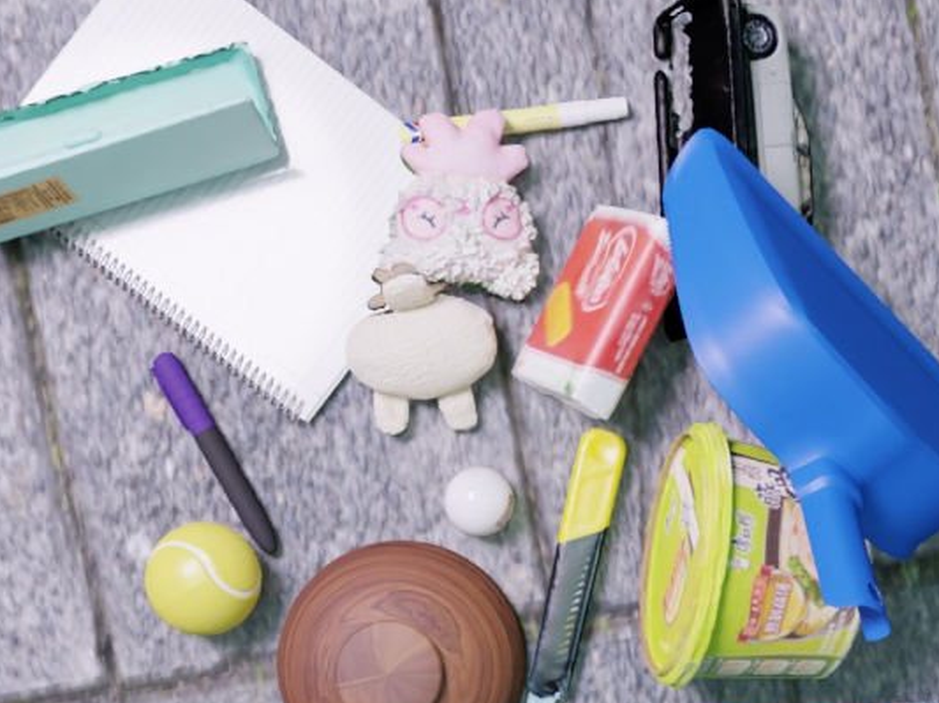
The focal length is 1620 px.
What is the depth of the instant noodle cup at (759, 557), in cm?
88.7
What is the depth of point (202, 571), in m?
0.895
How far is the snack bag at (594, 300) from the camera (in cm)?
91.4
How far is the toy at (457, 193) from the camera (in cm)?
92.2
